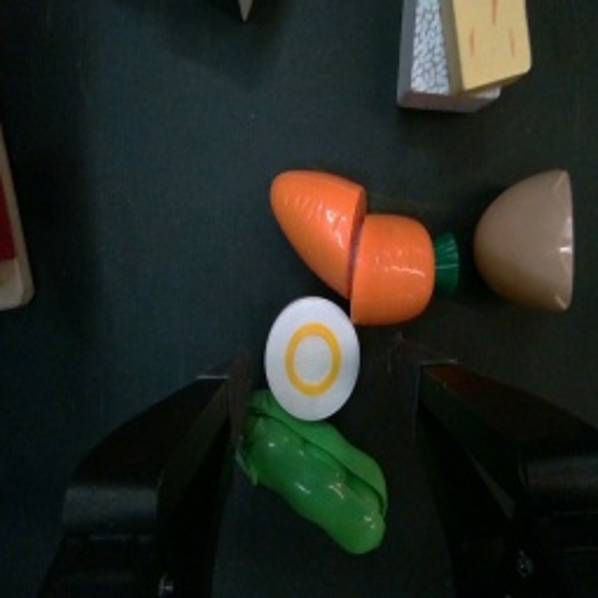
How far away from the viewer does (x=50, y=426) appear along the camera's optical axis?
0.599ft

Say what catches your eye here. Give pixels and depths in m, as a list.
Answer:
- yellow slice (463, 47): 0.132 m
- green pea pod (318, 470): 0.156 m
- orange carrot (356, 234): 0.144 m
- black table (141, 141): 0.164 m

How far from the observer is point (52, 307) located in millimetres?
174

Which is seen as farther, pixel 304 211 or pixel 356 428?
pixel 356 428

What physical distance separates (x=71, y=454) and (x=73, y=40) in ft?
0.483

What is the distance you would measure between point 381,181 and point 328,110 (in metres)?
0.034

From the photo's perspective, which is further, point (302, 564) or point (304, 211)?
point (302, 564)

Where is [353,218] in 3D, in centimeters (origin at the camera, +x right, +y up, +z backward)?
(2.1, 2.4, -14.1)

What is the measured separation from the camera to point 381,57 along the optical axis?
0.161 metres

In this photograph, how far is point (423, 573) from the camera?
0.651 ft

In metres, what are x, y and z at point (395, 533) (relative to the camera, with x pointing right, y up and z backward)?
(0.051, -0.093, -0.195)

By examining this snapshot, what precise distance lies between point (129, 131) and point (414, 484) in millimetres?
190

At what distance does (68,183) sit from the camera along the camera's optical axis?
0.166m

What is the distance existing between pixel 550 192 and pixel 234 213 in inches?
5.05

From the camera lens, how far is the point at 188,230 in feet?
0.557

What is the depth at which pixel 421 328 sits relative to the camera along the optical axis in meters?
0.179

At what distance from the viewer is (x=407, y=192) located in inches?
6.67
